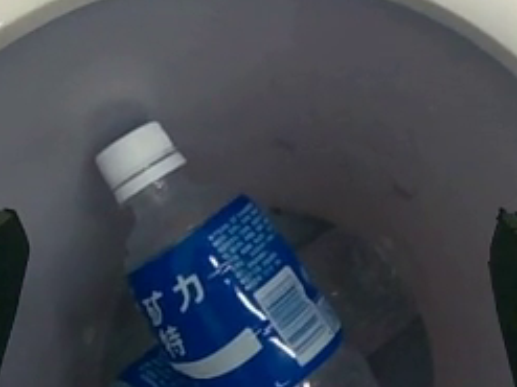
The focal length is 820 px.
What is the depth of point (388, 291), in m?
0.458
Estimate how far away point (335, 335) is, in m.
0.314
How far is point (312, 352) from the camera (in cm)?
30.3
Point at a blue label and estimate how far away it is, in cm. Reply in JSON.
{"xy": [239, 316], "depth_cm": 29.4}
